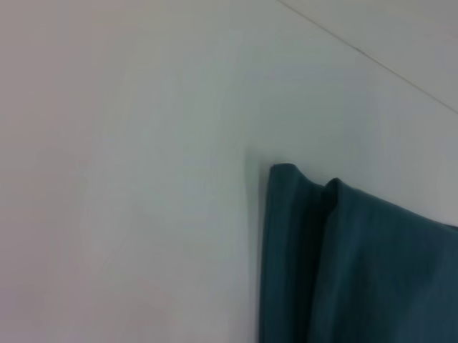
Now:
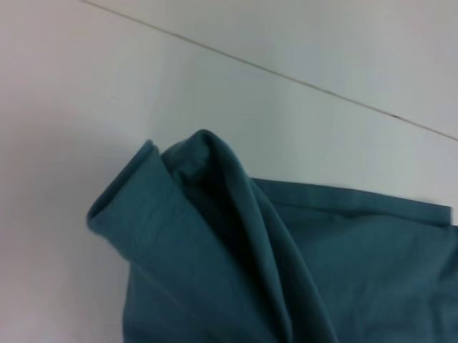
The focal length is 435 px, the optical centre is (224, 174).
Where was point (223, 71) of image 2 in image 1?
[402, 94]
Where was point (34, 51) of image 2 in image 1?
[227, 34]
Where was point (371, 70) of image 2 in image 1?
out of view
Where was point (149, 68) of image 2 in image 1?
[331, 74]
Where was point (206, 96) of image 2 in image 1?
[385, 116]
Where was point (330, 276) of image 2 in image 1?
out of view
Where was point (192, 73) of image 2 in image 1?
[372, 90]
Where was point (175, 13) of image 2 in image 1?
[358, 27]
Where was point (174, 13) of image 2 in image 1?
[357, 26]
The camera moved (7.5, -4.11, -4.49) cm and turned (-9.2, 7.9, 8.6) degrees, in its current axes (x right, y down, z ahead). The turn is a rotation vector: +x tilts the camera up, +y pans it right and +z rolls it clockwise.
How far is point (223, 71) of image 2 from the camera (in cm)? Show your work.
In image 1: (402, 94)
Lens distortion: small
Without the rotation = (402, 94) rotated by (9.2, -7.9, -8.6) degrees = (323, 3)
Shift in x = 323 - 223 = 100 px
Pixels from centre = 323 - 224 = 99 px
Depth = (focal length × move right - pixels from centre × move ahead) / shift = (435 × 7.5 - 99 × (-4.49)) / 100 = (3262.5 - (-444.51)) / 100 = 3707.01 / 100 = 37.1 cm
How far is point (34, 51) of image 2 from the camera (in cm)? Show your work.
In image 1: (227, 34)
Lens distortion: small
Without the rotation = (227, 34) rotated by (9.2, -7.9, -8.6) degrees = (137, -44)
Shift in x = 137 - 34 = 103 px
Pixels from centre = 137 - 224 = -87 px
Depth = (focal length × move right - pixels from centre × move ahead) / shift = (435 × 7.5 - (-87) × (-4.49)) / 103 = (3262.5 - 390.63) / 103 = 2871.87 / 103 = 27.9 cm
